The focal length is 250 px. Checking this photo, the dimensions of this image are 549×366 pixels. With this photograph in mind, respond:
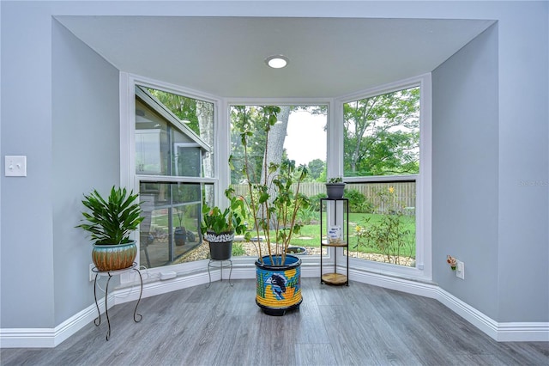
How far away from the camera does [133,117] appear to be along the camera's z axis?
2428mm

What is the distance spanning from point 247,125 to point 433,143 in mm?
1957

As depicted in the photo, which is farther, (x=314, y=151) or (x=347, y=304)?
(x=314, y=151)

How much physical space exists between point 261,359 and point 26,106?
2.19 m

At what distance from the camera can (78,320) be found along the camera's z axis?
6.11ft

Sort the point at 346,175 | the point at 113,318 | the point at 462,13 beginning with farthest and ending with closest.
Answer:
the point at 346,175 → the point at 113,318 → the point at 462,13

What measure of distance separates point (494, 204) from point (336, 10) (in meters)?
1.67

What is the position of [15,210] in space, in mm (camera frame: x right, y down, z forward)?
(-1695, 182, 1663)

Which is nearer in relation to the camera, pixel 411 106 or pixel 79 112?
pixel 79 112

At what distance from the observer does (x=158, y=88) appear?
2598mm

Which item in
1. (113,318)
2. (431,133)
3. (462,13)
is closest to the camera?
(462,13)

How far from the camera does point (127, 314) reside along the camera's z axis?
211 centimetres

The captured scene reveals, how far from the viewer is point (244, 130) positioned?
9.16ft

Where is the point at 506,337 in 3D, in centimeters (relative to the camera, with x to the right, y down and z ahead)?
(156, 103, 171)

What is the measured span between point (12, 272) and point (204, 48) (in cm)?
203

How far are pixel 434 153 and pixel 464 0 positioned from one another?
1.19 meters

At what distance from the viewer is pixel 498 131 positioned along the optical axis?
171cm

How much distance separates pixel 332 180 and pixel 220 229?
128 cm

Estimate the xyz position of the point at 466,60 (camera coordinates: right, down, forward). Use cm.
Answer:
(148, -95, 197)

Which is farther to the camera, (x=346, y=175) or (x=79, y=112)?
(x=346, y=175)

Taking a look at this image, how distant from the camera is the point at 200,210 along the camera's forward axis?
9.49 feet

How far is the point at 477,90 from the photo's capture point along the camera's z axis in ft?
6.18

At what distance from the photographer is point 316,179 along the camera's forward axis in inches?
118
